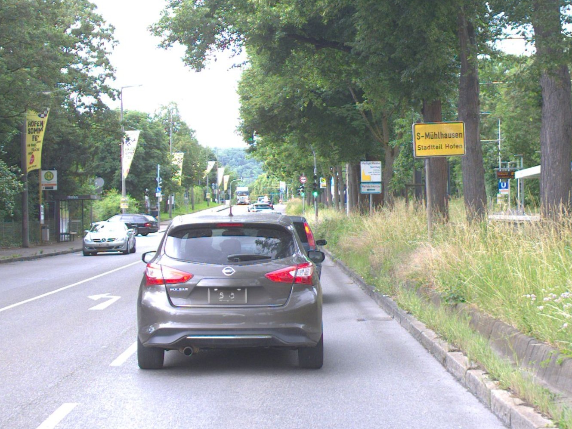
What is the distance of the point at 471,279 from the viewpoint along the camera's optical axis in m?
17.7

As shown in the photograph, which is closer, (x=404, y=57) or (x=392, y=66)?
(x=392, y=66)

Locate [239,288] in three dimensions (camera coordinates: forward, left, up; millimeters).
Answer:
(13139, 414, -657)

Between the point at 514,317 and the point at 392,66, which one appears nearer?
the point at 514,317

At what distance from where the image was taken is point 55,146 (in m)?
64.3

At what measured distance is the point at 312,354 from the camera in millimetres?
13644

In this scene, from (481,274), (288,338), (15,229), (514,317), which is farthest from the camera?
(15,229)

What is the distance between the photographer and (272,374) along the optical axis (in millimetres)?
13837

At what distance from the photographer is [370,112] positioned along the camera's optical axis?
2214 inches

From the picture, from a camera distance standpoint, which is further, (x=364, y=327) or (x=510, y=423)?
(x=364, y=327)

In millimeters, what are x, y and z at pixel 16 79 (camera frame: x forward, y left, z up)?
(60780, 11118, 5505)

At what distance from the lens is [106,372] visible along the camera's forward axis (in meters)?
13.7

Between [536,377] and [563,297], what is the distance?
924mm

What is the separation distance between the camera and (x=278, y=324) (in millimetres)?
13121

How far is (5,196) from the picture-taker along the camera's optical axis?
59.3 m

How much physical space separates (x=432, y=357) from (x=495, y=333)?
0.84m

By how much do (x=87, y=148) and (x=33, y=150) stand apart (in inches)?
298

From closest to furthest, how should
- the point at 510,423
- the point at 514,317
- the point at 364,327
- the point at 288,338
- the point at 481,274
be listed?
the point at 510,423 < the point at 288,338 < the point at 514,317 < the point at 481,274 < the point at 364,327

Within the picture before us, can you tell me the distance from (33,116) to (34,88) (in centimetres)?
584

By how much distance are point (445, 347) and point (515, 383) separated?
4086 millimetres

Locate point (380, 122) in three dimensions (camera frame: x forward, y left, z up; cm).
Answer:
(5605, -358, 347)

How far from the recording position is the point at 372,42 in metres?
36.4

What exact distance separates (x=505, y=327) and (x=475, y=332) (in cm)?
67
